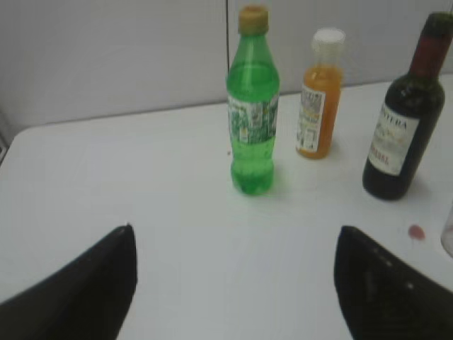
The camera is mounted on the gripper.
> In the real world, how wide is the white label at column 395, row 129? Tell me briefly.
Best guess: 4.2 centimetres.
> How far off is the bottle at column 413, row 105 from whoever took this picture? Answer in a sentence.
Its depth is about 37.4 centimetres.
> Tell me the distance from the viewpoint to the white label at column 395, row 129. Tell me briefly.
Approximately 40.1 centimetres.
